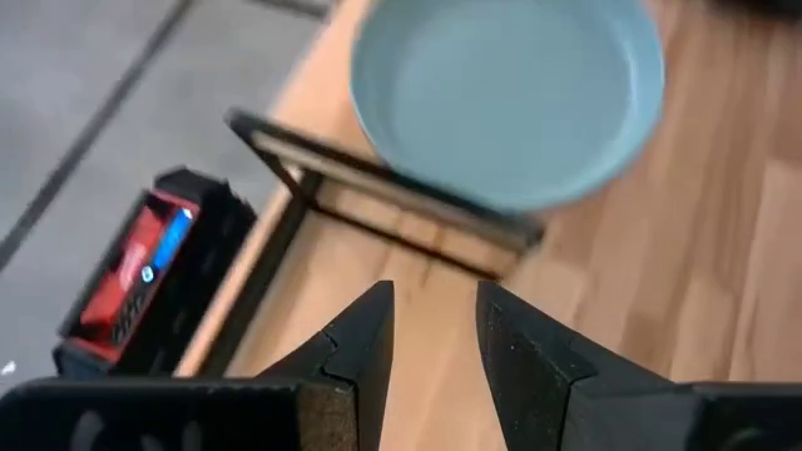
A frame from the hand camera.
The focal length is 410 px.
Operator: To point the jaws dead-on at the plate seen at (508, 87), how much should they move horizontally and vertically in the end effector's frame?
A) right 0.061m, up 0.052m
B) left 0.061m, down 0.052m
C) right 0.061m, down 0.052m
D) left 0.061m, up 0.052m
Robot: A
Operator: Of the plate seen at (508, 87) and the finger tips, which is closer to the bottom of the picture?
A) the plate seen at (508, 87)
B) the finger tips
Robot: B
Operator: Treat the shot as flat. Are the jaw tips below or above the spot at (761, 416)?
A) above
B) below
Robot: A
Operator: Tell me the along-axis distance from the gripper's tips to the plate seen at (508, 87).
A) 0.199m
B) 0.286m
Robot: A
